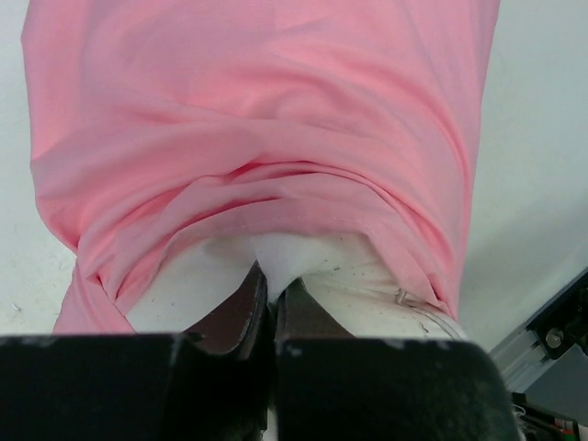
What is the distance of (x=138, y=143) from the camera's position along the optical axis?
174 mm

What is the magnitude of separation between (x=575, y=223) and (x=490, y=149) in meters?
0.18

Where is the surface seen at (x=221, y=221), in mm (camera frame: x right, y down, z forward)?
(-29, -2, 146)

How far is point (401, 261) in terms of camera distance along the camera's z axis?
0.15 metres

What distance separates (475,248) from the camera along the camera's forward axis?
487mm

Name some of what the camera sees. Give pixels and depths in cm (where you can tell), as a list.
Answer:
- white pillow (322,262): 13.5 cm
- pillowcase (257,110)

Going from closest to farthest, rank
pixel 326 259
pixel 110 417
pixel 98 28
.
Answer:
pixel 110 417 → pixel 326 259 → pixel 98 28

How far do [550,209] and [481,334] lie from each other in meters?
0.20

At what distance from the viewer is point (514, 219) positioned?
0.50m

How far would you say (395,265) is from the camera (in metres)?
0.15

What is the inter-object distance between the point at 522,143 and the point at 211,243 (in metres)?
0.50

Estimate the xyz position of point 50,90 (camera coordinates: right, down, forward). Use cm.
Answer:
(-12.9, -7.2, 18.9)

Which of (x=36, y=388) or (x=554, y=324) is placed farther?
(x=554, y=324)

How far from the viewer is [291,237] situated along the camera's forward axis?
0.445ft

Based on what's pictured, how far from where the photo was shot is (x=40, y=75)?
19.0 centimetres

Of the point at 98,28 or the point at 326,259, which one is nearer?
the point at 326,259

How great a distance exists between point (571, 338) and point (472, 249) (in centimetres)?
20.7

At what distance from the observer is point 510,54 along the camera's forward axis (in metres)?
0.47
